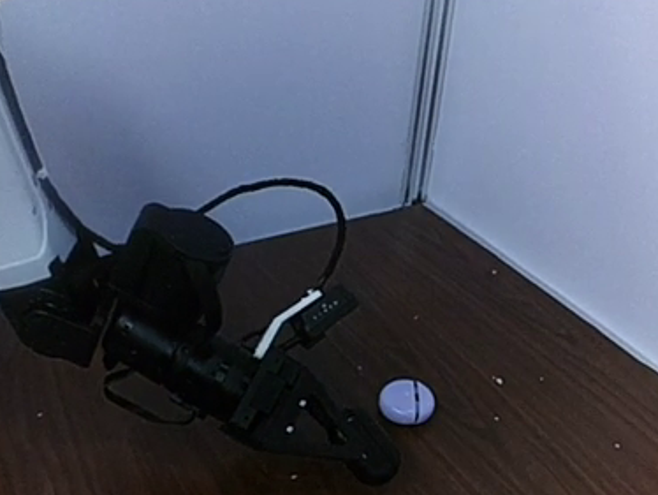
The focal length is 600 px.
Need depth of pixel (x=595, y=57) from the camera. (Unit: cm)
approximately 62.9 cm

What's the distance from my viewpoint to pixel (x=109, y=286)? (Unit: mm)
approximately 389 mm

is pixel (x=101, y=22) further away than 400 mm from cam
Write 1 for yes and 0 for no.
1

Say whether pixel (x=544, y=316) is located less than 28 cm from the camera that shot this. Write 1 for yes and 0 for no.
0

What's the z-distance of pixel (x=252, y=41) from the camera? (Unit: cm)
approximately 73.1 cm

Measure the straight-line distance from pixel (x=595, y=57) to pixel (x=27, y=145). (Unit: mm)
approximately 598 mm

